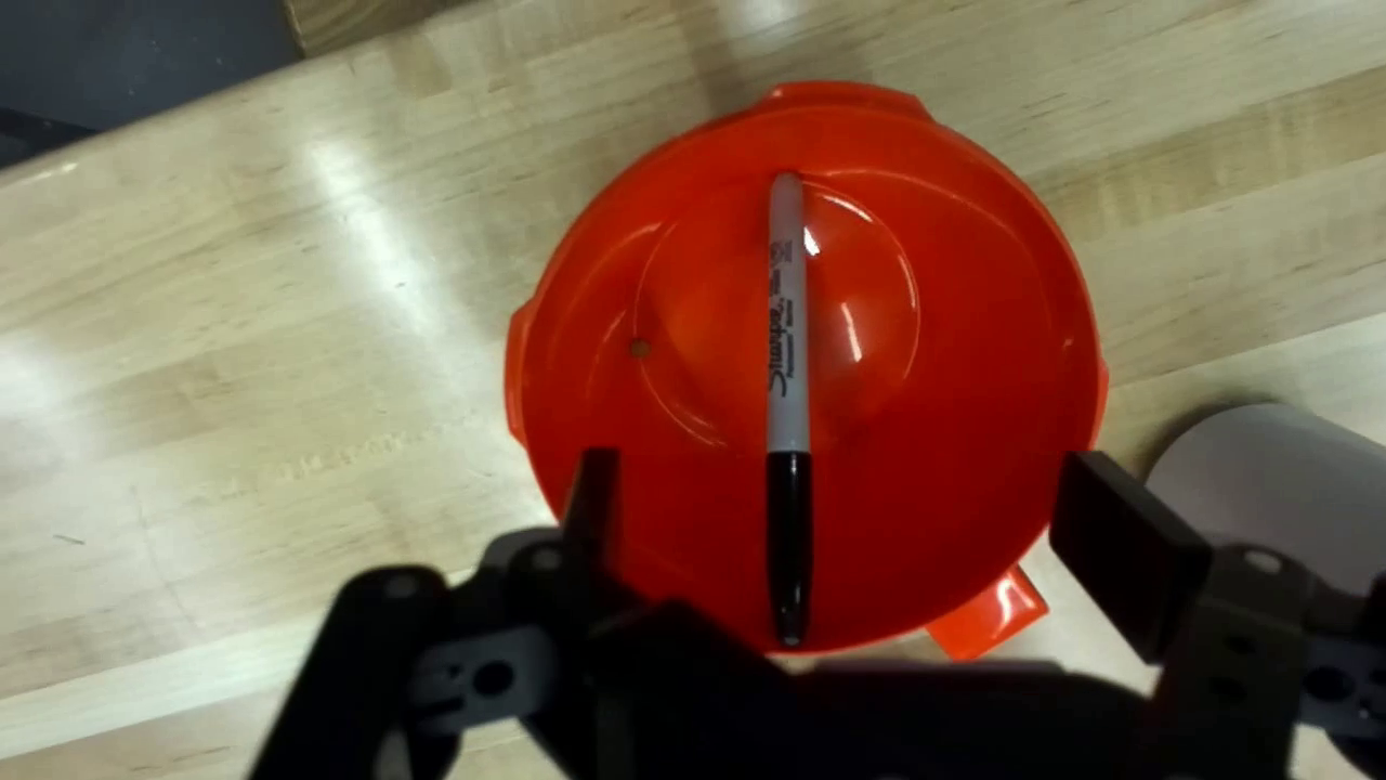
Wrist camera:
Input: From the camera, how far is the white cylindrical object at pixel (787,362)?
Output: 22.0 centimeters.
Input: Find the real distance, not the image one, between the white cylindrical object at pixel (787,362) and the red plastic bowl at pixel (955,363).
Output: 5.7 centimeters.
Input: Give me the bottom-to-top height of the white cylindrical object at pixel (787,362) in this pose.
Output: 5.7 centimeters.
